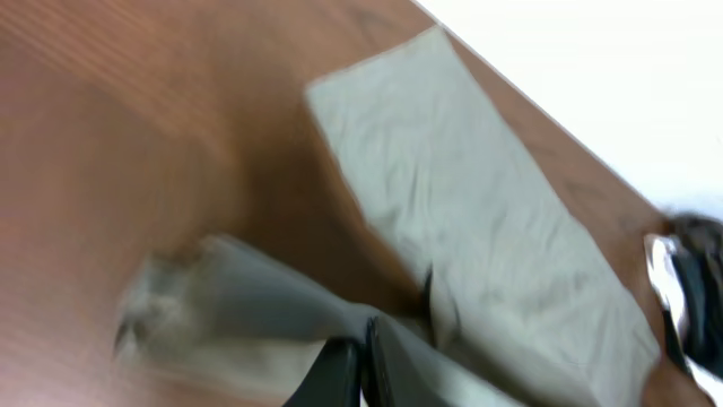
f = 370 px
### Which lies at a shorter distance from the camera: pixel (284, 63) or pixel (523, 278)?
Looks like pixel (284, 63).

### In this picture, how far from the camera is pixel (660, 382) (cm)?
The depth is 52.0 cm.

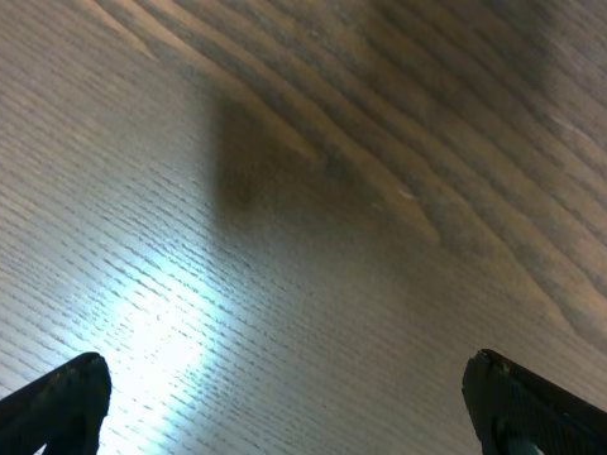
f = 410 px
### Which lies at a shorter distance from the camera: pixel (100, 372) or pixel (62, 137)?
Looks like pixel (100, 372).

### In this picture, how far from the camera is pixel (113, 339) (cm)?
The depth is 17.0 cm.

